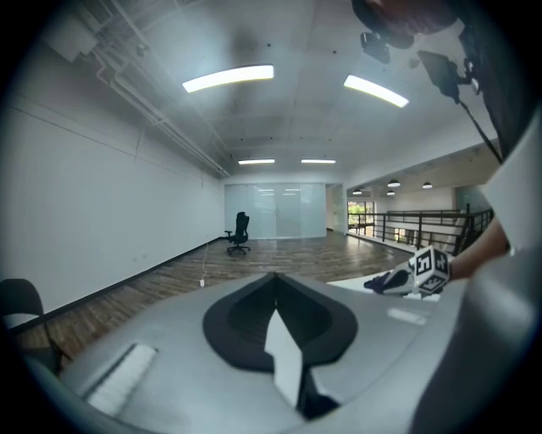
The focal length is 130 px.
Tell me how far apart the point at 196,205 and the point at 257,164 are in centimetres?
262.1

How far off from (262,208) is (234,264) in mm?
2544

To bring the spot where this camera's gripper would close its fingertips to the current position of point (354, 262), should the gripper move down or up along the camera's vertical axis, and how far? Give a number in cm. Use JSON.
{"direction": "down", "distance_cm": 92.4}

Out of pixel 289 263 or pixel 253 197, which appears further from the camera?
pixel 253 197

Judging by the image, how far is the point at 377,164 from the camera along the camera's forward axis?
9.529 feet

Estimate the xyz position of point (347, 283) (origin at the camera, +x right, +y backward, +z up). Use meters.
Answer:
(0.368, -0.509, -0.340)

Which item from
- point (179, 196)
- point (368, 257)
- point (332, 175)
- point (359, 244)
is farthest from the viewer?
point (332, 175)

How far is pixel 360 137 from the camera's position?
3.176 m

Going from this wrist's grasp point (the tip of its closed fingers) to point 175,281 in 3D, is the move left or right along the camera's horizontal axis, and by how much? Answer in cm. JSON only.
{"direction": "left", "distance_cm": 146.1}

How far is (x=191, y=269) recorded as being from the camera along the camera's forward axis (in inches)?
80.84

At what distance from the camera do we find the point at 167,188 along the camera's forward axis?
2169 millimetres

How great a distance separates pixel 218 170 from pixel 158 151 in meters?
2.038

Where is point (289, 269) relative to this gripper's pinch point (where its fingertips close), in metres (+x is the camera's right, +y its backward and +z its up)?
(0.332, -2.073, -0.973)

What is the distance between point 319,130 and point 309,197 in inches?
89.91

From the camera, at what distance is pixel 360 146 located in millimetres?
3476

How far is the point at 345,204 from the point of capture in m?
4.561

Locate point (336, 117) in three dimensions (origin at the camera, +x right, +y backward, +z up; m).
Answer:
(1.671, -2.570, 2.403)

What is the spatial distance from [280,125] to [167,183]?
309.7 cm

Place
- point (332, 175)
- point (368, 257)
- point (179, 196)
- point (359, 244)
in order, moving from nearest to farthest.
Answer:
point (368, 257) < point (179, 196) < point (359, 244) < point (332, 175)

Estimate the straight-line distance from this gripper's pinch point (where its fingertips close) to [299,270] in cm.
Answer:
227.3

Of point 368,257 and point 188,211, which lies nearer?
point 368,257

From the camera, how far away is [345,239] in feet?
12.935

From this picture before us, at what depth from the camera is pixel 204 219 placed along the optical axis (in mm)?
3586

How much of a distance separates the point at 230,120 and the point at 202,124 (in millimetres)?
693

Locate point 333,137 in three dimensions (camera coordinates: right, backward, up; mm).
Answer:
(1974, -3443, 2351)

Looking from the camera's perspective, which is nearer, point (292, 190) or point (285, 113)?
point (285, 113)

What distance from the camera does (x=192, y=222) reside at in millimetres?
3040
